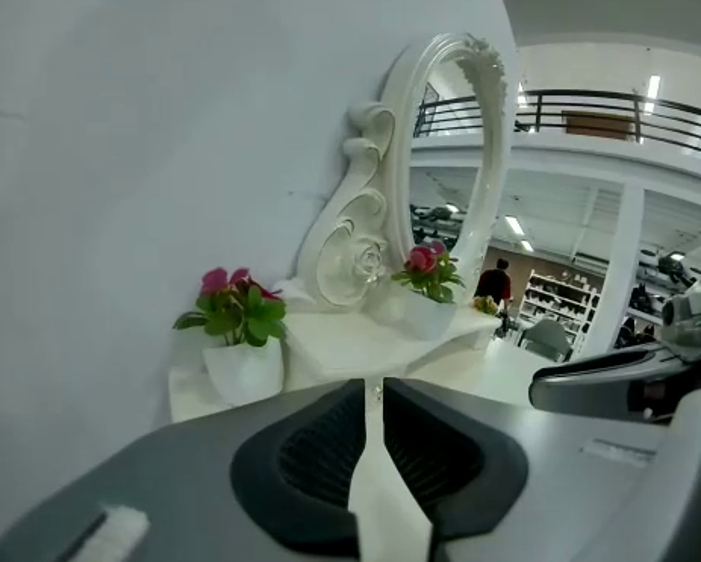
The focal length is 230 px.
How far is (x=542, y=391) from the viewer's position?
0.133 meters

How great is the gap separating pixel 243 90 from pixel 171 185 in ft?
0.435

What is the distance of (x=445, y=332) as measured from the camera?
358 millimetres

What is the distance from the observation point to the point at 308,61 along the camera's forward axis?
0.751 feet

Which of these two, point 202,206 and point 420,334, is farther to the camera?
point 420,334

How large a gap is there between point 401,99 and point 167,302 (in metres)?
0.420

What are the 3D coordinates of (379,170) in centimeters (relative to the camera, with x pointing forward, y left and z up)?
(32.1, -4.1, 16.8)

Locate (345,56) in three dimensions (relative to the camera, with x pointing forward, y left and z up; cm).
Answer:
(25.4, 1.6, 33.2)

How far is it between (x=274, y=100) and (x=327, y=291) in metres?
0.262

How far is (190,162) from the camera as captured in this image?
0.201 m

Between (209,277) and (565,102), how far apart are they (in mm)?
4037

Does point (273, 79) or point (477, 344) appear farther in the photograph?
point (477, 344)

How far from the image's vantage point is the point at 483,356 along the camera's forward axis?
56.3 centimetres

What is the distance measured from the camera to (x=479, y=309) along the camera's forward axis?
0.730 m

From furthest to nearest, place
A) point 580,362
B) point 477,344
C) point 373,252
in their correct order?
point 477,344 > point 373,252 > point 580,362

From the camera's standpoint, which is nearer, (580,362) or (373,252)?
(580,362)

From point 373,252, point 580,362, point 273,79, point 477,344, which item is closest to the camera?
point 580,362

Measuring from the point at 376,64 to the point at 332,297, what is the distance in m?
0.389

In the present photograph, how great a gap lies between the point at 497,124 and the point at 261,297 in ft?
2.524

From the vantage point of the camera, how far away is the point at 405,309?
0.368 meters

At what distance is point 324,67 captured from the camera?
0.245 metres

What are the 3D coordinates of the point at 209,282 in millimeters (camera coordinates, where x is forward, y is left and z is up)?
(198, 130, -2)

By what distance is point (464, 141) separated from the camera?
2.574m
